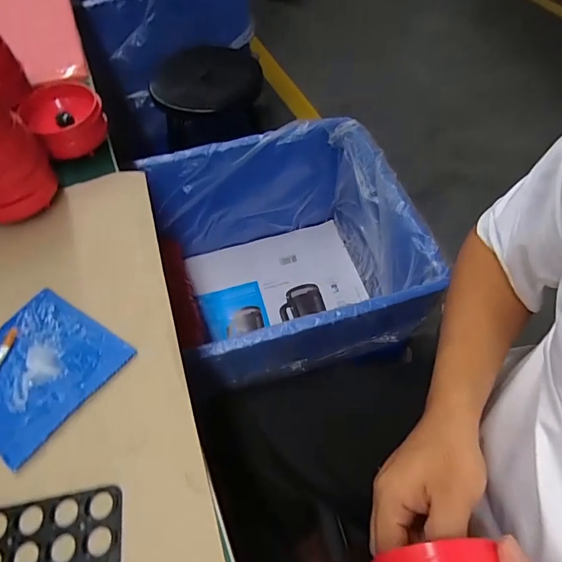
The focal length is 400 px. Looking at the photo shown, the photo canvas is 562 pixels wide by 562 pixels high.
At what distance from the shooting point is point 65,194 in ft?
1.479

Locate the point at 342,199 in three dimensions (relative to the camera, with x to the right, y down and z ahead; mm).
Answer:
(130, -172, 846)

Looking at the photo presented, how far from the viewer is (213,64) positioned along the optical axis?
1167 mm

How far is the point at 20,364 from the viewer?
0.331 metres

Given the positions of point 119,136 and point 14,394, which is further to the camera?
point 119,136

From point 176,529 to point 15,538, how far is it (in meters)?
0.107

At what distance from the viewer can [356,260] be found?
0.884m

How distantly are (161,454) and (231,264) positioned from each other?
0.631 meters

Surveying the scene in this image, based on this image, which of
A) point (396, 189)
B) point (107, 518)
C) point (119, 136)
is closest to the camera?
point (107, 518)

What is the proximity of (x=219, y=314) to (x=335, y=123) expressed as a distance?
0.452 metres

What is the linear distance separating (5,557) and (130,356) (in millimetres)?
152

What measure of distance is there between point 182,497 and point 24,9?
2.922ft

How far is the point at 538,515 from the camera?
0.946ft

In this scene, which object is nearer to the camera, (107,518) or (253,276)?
(107,518)

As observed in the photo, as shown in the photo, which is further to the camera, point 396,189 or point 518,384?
point 396,189

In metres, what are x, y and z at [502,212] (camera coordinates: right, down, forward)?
(0.209, -0.064, 0.377)

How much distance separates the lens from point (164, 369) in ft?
1.122

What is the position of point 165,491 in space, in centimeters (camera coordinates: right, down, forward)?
(-8.5, 15.5, 29.4)

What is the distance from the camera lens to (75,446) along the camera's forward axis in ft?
1.001

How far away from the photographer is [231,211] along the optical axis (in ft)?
2.816

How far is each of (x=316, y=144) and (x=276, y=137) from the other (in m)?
0.086

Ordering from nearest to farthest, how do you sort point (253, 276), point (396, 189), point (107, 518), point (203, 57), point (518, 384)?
1. point (107, 518)
2. point (518, 384)
3. point (396, 189)
4. point (253, 276)
5. point (203, 57)

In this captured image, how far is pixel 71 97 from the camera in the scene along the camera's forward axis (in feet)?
1.568
